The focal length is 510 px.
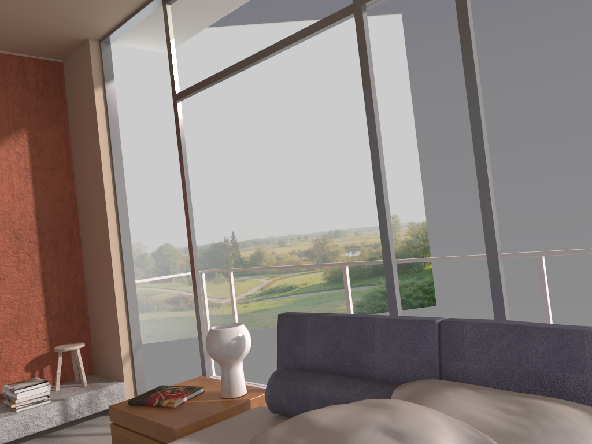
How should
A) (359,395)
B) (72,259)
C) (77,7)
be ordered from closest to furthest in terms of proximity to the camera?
(359,395)
(77,7)
(72,259)

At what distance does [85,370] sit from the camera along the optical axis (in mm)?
4600

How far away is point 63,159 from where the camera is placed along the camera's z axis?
465 centimetres

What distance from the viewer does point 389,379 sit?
192 centimetres

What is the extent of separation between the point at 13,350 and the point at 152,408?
94.3 inches

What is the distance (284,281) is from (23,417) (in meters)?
17.7

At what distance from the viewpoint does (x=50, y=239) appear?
4501mm

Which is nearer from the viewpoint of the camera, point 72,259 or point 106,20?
point 106,20

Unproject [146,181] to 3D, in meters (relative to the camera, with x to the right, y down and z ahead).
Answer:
(-6.10, -1.64, 20.94)

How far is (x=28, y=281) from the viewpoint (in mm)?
4341

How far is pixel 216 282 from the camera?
2104cm

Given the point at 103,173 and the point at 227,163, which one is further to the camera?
the point at 227,163

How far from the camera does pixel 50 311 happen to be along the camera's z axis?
14.6 ft

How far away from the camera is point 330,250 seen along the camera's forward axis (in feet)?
70.7

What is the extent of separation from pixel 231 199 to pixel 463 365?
781 inches

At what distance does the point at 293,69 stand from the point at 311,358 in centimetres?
2071

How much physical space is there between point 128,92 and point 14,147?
58.6ft

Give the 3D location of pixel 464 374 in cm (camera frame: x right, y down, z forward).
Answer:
(56, 51, 171)

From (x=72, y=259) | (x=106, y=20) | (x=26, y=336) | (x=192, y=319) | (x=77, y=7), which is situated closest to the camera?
(x=77, y=7)

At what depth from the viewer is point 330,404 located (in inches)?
74.0

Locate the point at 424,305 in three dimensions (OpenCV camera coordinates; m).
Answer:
(5.45, 3.55, 21.82)

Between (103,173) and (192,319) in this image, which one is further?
(192,319)

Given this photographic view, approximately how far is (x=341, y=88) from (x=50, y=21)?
61.6ft
